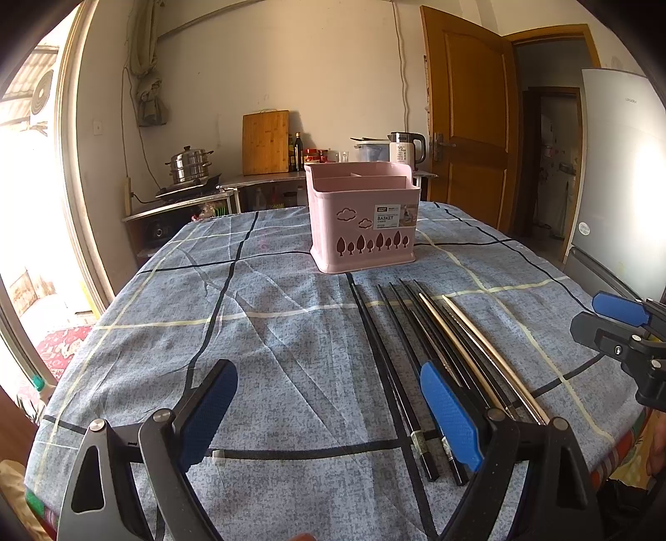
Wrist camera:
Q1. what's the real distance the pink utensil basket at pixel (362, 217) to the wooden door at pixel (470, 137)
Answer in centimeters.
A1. 154.0 centimetres

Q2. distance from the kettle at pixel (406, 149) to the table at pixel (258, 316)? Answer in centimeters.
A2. 130.5 centimetres

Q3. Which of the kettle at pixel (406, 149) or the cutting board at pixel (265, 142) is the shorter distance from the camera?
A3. the kettle

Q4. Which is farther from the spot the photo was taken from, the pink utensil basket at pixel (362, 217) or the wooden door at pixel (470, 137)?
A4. the wooden door

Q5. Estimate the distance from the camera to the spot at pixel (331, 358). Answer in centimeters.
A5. 21.4 centimetres

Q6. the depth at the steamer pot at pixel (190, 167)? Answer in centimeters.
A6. 119.1 centimetres

